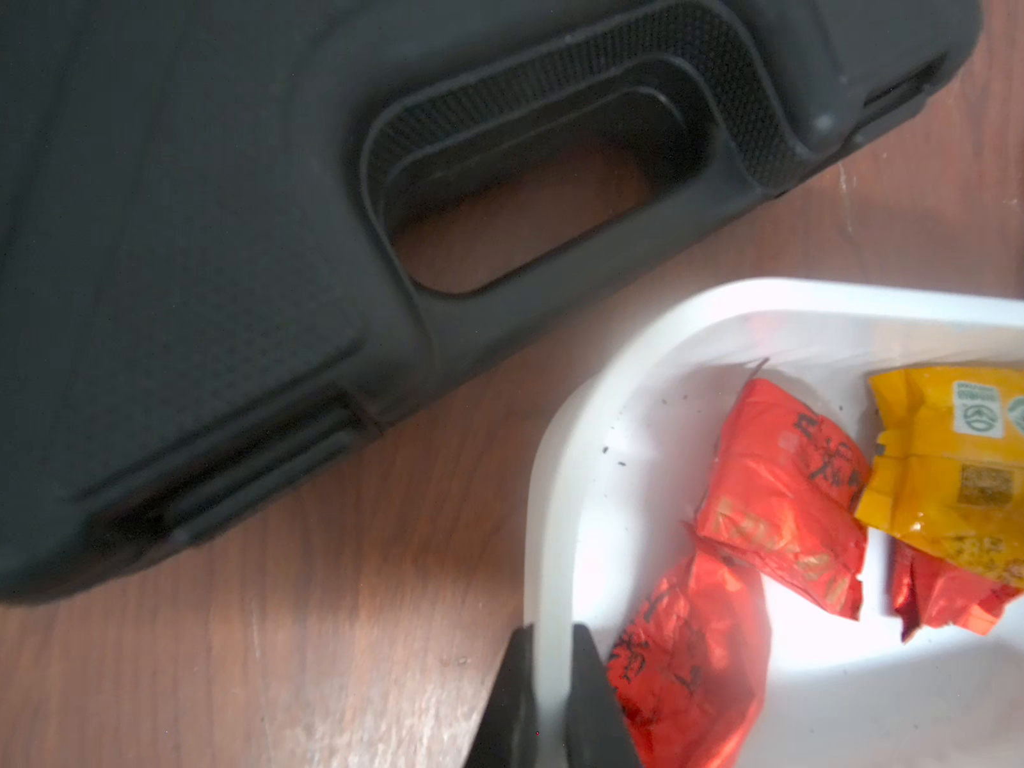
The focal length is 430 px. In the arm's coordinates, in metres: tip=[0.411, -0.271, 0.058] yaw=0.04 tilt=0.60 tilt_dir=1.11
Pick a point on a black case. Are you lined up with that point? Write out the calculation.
Black case: pixel (213, 278)
Spot straight below the gripper: (512, 572)
Gap right in the image ≈ -0.057 m
Gap up in the image ≈ 0.064 m
Image right, in the arm's axes = (cos(yaw), sin(yaw)) = (cos(0.04), sin(0.04)) = (0.999, 0.040)
Image up, in the arm's axes = (-sin(yaw), cos(yaw)) = (-0.040, 0.999)
Move = gap right · image right + gap up · image up = -0.057 · (0.999, 0.040) + 0.064 · (-0.040, 0.999) = (-0.060, 0.062) m
Goal = tip + move = (0.411, -0.271) + (-0.060, 0.062) = (0.351, -0.209) m
Length of the move = √((-0.060)² + 0.062²) = 0.086 m
Lined up (within 0.02 m)? 0.086 ≥ 0.02, so no
